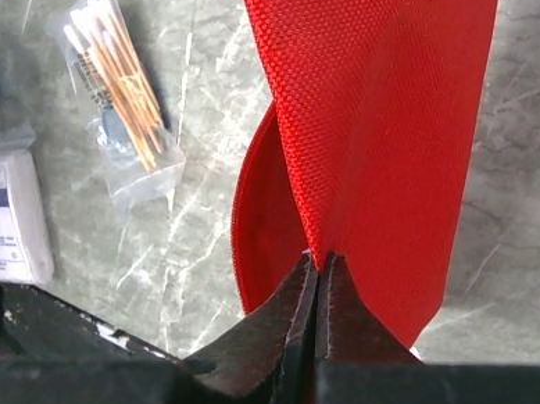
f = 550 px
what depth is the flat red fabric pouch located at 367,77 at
about 129 mm
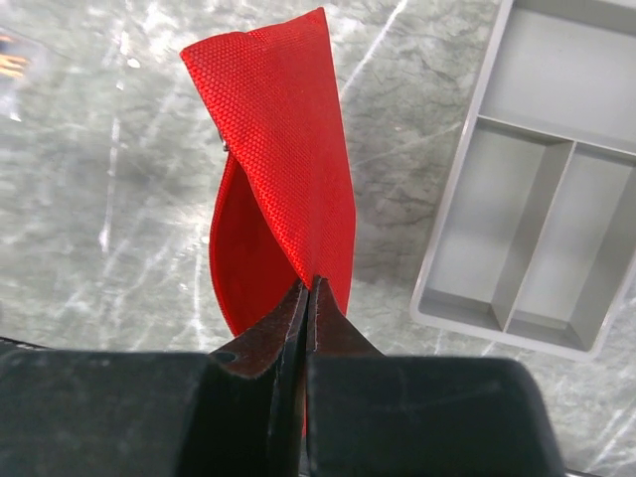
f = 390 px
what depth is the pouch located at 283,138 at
about 118 mm
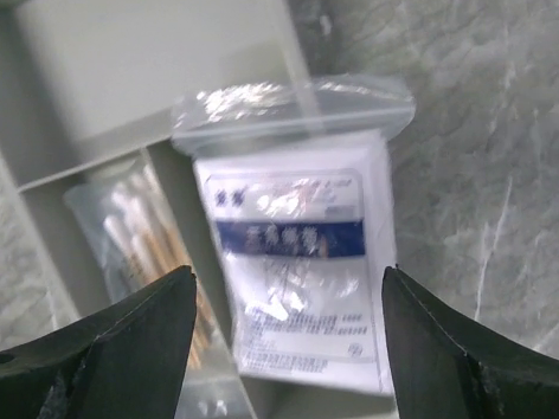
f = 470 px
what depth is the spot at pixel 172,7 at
about 204 mm
